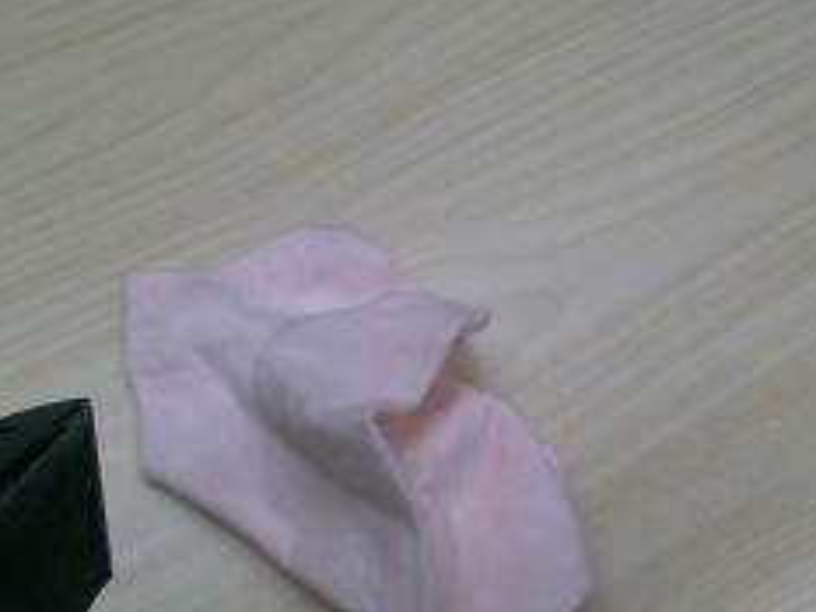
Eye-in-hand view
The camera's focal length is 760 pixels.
How much length does the crumpled sock have (centimeters)? Roughly is fine. Number only.
14
Confirm or deny: the crumpled sock is wider than 3.7 cm. Reply YES or NO.
YES
What distance is the crumpled sock from the camera at (centimeters)? Roughly is fine. Number only.
16
